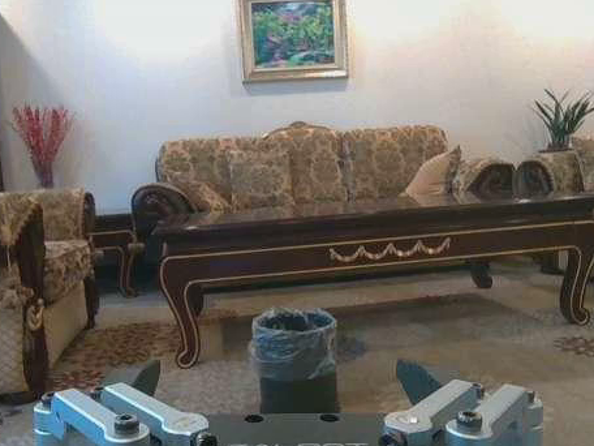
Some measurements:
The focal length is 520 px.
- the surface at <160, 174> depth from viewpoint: 3471 millimetres.
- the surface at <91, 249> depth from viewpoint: 2415 millimetres.
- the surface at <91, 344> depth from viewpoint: 2126 millimetres.
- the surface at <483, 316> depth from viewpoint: 2273 millimetres.
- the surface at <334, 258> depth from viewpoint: 1894 millimetres.
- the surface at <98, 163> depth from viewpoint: 3701 millimetres.
